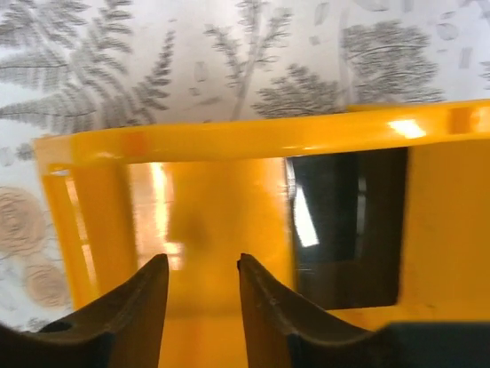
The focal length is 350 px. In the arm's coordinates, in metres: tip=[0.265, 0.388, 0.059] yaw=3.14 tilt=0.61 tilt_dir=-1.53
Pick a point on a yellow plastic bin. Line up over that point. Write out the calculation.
Yellow plastic bin: pixel (193, 193)
Where the gripper would land: (205, 234)
Offset right in the image ≈ -0.007 m
Offset up in the image ≈ 0.022 m
Image right, in the arm's axes = (cos(yaw), sin(yaw)) = (cos(3.14), sin(3.14)) = (-1.000, 0.002)
Image up, in the arm's axes = (-sin(yaw), cos(yaw)) = (-0.002, -1.000)
Move = offset right · image right + offset up · image up = -0.007 · (-1.000, 0.002) + 0.022 · (-0.002, -1.000) = (0.007, -0.022) m
Goal = tip + move = (0.265, 0.388) + (0.007, -0.022) = (0.272, 0.366) m
Distance to move = √(0.007² + (-0.022)²) = 0.023 m
Already lined up (within 0.02 m)? 0.023 ≥ 0.02, so no
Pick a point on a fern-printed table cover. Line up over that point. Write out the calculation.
Fern-printed table cover: pixel (17, 71)
Where the gripper would land: (205, 234)
Offset right in the image ≈ -0.092 m
Offset up in the image ≈ 0.082 m
Image right, in the arm's axes = (cos(yaw), sin(yaw)) = (cos(3.14), sin(3.14)) = (-1.000, 0.002)
Image up, in the arm's axes = (-sin(yaw), cos(yaw)) = (-0.002, -1.000)
Move = offset right · image right + offset up · image up = -0.092 · (-1.000, 0.002) + 0.082 · (-0.002, -1.000) = (0.092, -0.082) m
Goal = tip + move = (0.265, 0.388) + (0.092, -0.082) = (0.357, 0.306) m
Distance to move = √(0.092² + (-0.082)²) = 0.123 m
Already lined up (within 0.02 m)? 0.123 ≥ 0.02, so no
